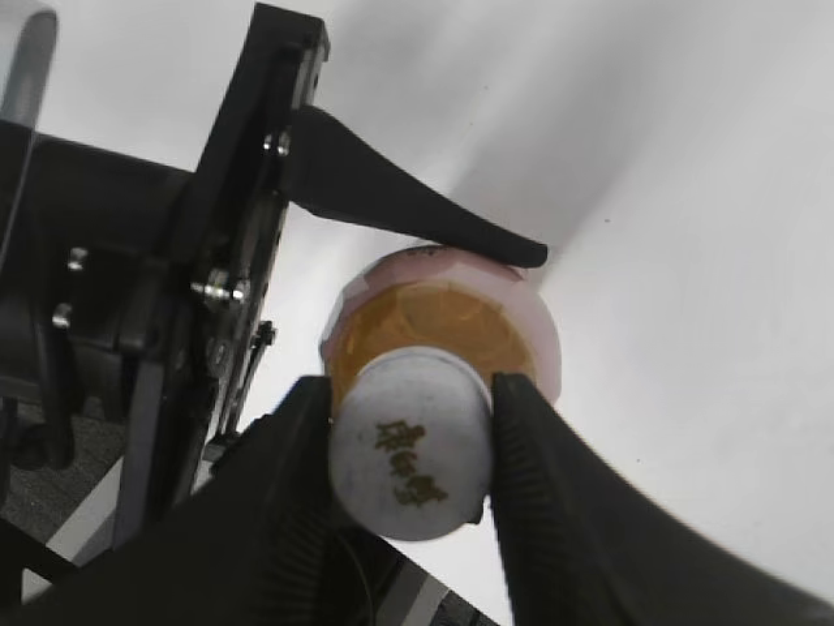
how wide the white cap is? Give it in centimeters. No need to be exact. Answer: roughly 3 cm
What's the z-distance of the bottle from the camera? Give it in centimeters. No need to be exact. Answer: Its depth is about 15 cm.
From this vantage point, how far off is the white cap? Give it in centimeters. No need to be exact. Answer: The camera is 11 cm from the white cap.
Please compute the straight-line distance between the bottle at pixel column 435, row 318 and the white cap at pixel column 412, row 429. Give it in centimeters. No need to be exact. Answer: Around 5 cm.
